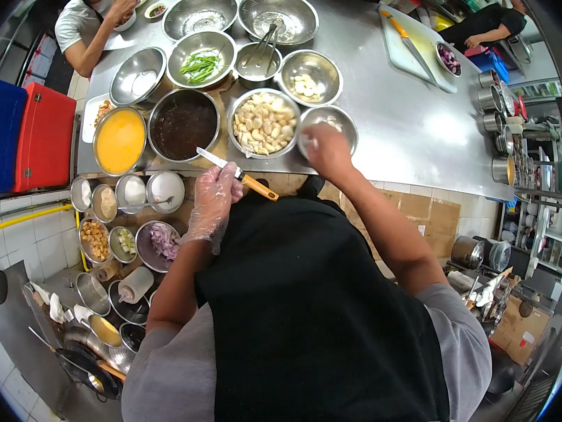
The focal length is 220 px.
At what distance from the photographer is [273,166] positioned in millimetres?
583

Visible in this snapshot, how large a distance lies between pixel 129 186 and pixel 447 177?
3.849 ft

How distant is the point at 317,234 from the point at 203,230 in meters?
0.199

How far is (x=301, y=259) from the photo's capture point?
322 millimetres

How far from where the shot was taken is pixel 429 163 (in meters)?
0.670

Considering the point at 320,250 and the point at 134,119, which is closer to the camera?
the point at 320,250

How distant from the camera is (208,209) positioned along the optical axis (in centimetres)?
37.3

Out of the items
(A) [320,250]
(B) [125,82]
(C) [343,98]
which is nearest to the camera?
(A) [320,250]

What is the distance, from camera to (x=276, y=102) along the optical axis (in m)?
0.502

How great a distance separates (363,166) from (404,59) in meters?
0.480

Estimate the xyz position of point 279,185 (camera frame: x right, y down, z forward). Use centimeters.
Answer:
(-0.8, -17.5, 146.1)

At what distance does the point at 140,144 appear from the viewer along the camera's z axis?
0.417 m

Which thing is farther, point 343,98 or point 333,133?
point 343,98

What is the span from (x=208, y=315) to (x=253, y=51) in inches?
23.41

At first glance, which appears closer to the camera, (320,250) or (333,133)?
(320,250)

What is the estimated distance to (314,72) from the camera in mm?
509

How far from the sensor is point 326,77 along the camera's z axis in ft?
1.665

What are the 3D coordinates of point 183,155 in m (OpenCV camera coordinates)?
(-0.238, -0.136, 0.479)

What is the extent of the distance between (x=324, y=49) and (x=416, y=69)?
378 mm

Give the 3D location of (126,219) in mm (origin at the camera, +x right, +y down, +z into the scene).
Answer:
(-530, 32, 604)

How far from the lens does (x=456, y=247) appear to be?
187.4 cm

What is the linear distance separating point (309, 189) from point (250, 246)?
1.146 m

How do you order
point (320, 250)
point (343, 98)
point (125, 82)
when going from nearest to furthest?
point (320, 250) → point (125, 82) → point (343, 98)
